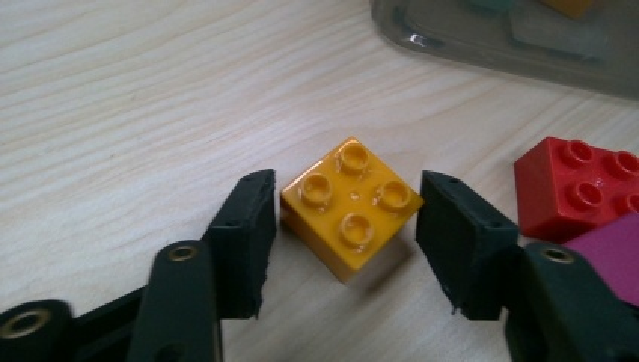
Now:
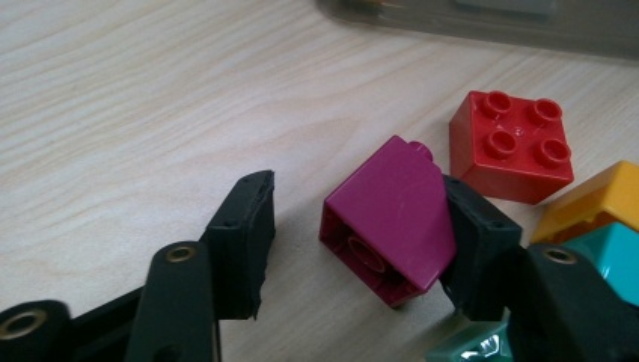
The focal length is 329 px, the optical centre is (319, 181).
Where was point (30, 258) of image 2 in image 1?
[94, 283]
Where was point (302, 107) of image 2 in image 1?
[369, 137]
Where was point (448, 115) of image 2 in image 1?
[513, 155]
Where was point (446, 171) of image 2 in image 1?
[515, 214]
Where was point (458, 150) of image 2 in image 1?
[531, 194]
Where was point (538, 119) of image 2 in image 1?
[620, 172]
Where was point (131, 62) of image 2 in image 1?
[191, 75]
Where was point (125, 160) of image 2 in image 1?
[190, 181]
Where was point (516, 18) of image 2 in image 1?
[572, 60]
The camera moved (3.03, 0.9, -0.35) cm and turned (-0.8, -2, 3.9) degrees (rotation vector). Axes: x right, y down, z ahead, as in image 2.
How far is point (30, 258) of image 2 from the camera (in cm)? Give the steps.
Same point in image 1: (94, 283)
Lens distortion: small
With the camera's turn undone = (94, 283) rotated by (0.8, 2, -3.9) degrees = (118, 290)
Parallax in x = 118 - 30 = 88 px
Pixels from centre = 118 - 319 = -201 px
Depth = (focal length × move right - pixels from centre × move ahead) / parallax = (329 × 3.03 - (-201) × (-0.35)) / 88 = (996.87 - 70.35) / 88 = 926.52 / 88 = 10.5 cm
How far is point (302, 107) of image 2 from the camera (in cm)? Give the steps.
Same point in image 1: (369, 137)
Lens distortion: small
With the camera's turn undone = (369, 137) rotated by (0.8, 2, -3.9) degrees = (378, 128)
Parallax in x = 378 - 302 = 76 px
Pixels from centre = 378 - 319 = 59 px
Depth = (focal length × move right - pixels from centre × move ahead) / parallax = (329 × 3.03 - 59 × (-0.35)) / 76 = (996.87 - (-20.65)) / 76 = 1017.52 / 76 = 13.4 cm
